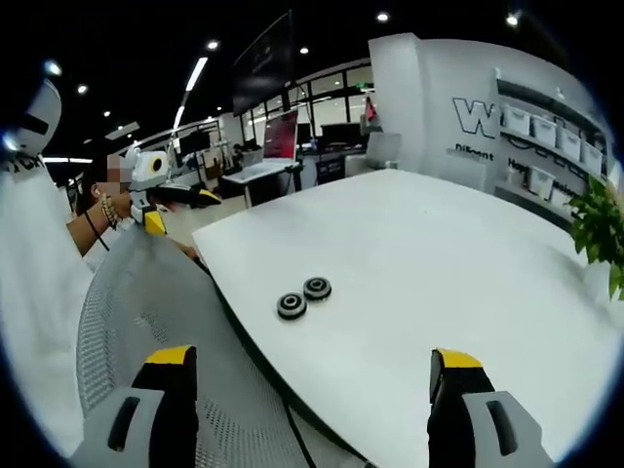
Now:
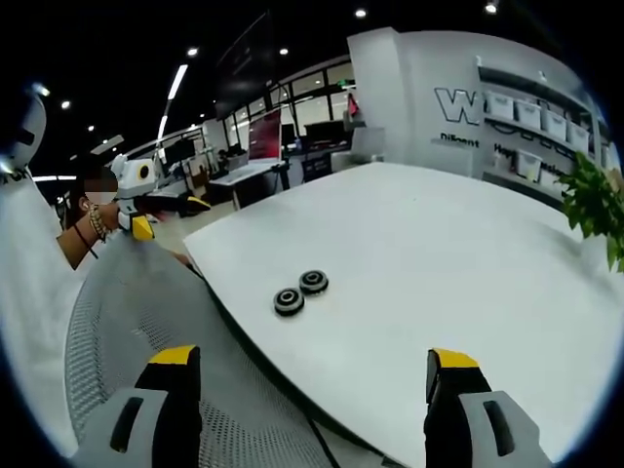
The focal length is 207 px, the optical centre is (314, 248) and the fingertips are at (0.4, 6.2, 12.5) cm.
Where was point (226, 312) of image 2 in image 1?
[230, 310]
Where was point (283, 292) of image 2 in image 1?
[286, 297]
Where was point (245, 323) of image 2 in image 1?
[247, 323]
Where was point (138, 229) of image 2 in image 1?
[151, 225]
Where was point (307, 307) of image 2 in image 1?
[309, 312]
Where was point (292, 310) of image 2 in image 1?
[294, 315]
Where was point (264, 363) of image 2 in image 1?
[264, 363]
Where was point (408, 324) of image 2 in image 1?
[407, 335]
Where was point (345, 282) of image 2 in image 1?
[349, 289]
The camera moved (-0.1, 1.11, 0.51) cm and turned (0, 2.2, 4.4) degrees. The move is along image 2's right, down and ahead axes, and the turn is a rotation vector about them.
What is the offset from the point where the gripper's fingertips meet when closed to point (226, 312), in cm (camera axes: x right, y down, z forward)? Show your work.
In image 1: (230, 310)
Lens distortion: small
With the camera's turn undone = (230, 310) rotated by (0, -2.2, -4.4) degrees = (226, 318)
Shift in y = 318 - 312 = 6 px, too small to triangulate
Estimated depth ≈ 31.1 cm
Right of the camera ≈ -14.6 cm
Down from the camera ≈ 10.6 cm
Offset = (right, down, depth) - fingertips = (-14.6, 10.6, 31.1) - (0.4, 6.2, 12.5) = (-15.0, 4.4, 18.6) cm
Between the fingers? no
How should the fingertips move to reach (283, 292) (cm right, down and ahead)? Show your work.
In image 1: (286, 297)
Lens distortion: small
With the camera's turn undone = (286, 297) rotated by (0, -2.2, -4.4) degrees = (282, 300)
Shift in y = 300 - 292 = 8 px, too small to triangulate
Estimated depth ≈ 28.9 cm
Right of the camera ≈ -4.5 cm
Down from the camera ≈ 6.4 cm
Offset = (right, down, depth) - fingertips = (-4.5, 6.4, 28.9) - (0.4, 6.2, 12.5) = (-4.9, 0.2, 16.4) cm
Between the fingers? no
